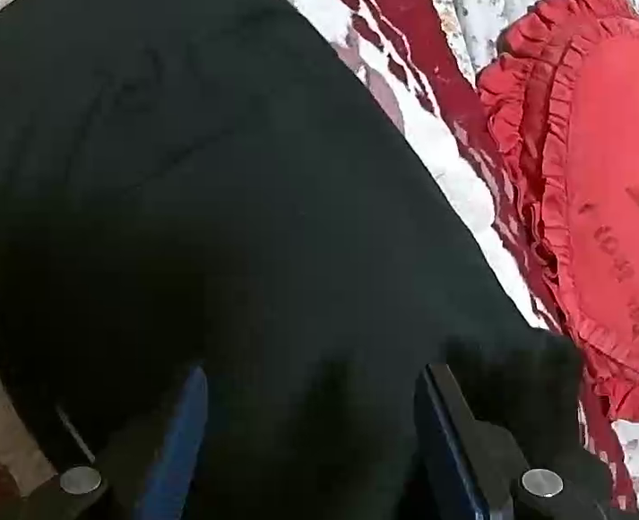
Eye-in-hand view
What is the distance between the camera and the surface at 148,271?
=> 5.7 in.
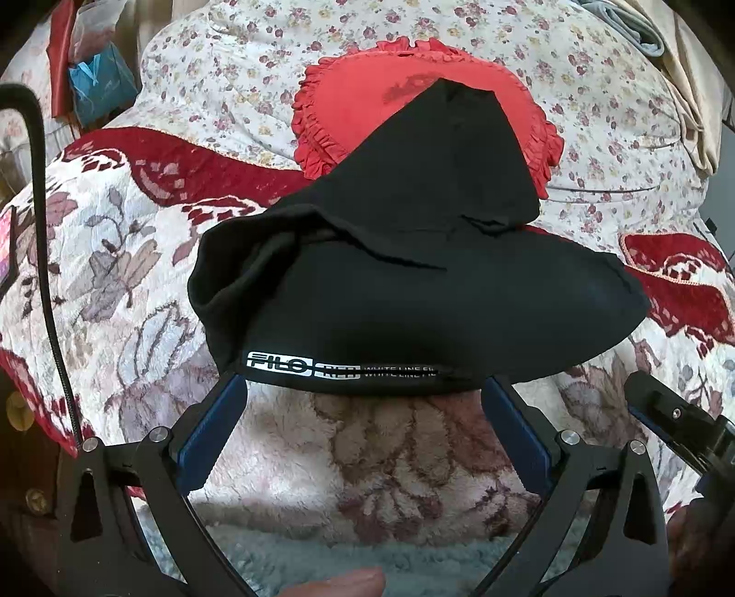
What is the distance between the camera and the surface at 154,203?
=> 11.9 in.
